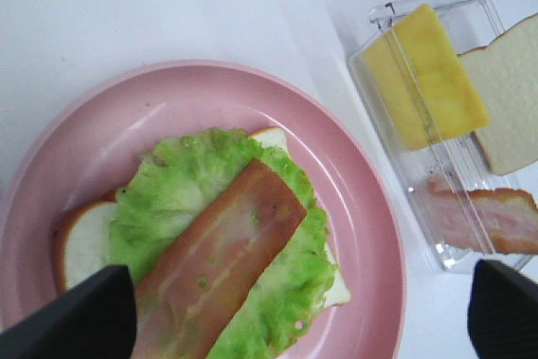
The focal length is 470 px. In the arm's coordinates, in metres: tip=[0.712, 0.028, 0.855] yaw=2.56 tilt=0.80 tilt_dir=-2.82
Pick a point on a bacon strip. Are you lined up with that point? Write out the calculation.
Bacon strip: pixel (213, 274)
Spot straight below the gripper: (171, 289)
Gap right in the picture ~ 0.019 m
Gap up in the picture ~ 0.006 m
Picture right, in the arm's axes = (cos(yaw), sin(yaw)) = (cos(2.56), sin(2.56)) = (-0.836, 0.549)
Picture up, in the arm's axes = (-sin(yaw), cos(yaw)) = (-0.549, -0.836)
Move = gap right * picture right + gap up * picture up = 0.019 * (-0.836, 0.549) + 0.006 * (-0.549, -0.836) = (-0.019, 0.005) m
Target = tip + move = (0.712, 0.028) + (-0.019, 0.005) = (0.693, 0.033) m
Distance to move = sqrt((-0.019)**2 + 0.005**2) = 0.01965 m
Lined up (within 0.02 m)? 0.01965 < 0.02, so yes
